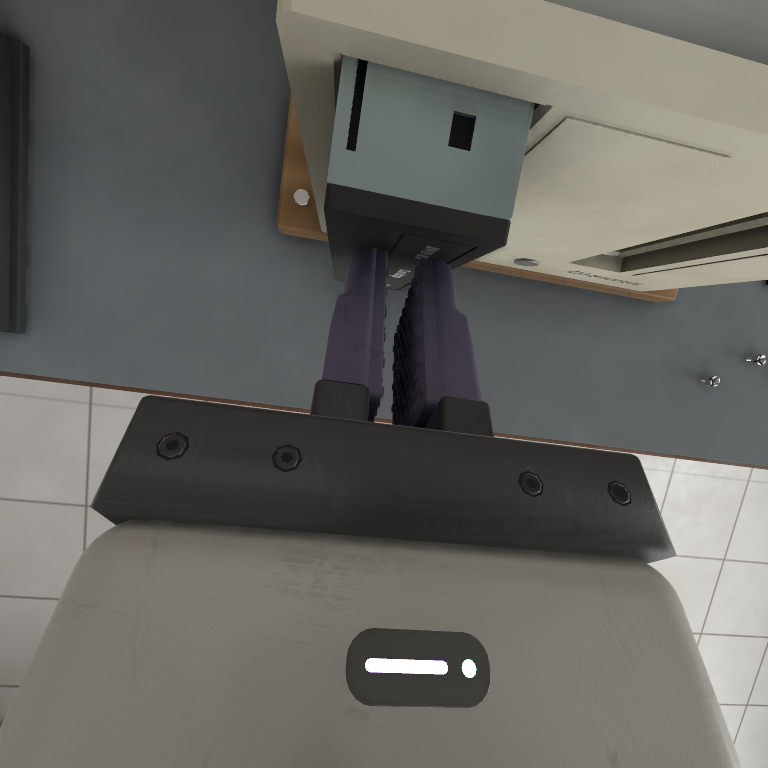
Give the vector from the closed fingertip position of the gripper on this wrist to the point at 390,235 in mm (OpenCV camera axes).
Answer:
(-1, -9, -33)

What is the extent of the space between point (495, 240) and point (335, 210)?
0.036 meters

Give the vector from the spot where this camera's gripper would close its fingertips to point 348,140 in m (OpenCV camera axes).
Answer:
(-0.010, -0.024, -0.046)

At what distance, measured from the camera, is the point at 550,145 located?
93mm

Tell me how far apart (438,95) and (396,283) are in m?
0.113

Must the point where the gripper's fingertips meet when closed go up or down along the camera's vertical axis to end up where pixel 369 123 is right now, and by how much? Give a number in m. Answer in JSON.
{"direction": "up", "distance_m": 0.025}

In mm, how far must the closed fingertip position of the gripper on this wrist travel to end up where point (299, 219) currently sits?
132

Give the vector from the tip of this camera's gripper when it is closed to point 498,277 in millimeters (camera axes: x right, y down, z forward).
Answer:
(77, -45, 136)

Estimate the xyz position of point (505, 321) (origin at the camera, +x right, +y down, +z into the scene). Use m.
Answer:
(0.086, -0.044, 0.270)

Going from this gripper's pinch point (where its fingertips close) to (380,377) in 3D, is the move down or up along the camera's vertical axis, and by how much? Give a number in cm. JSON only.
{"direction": "down", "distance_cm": 2.7}

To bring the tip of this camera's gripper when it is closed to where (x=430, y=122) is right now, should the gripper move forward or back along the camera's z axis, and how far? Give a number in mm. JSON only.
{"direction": "back", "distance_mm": 49}

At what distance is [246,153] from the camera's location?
234mm

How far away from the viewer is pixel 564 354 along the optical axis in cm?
27.9

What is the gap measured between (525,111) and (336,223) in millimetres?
47

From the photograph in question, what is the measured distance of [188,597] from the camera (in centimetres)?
4.9

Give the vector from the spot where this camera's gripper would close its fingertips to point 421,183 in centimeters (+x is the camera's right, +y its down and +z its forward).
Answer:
(0.6, -1.5, -4.7)

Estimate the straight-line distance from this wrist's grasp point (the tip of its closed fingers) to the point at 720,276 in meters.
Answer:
0.174

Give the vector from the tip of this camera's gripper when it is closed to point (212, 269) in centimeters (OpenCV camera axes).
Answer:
(-11.2, -4.5, 11.5)

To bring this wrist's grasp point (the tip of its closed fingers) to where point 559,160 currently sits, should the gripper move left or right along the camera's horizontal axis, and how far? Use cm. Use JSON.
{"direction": "right", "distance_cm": 4.3}

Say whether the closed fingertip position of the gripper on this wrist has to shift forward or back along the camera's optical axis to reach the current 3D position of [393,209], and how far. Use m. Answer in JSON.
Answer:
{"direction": "back", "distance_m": 0.047}
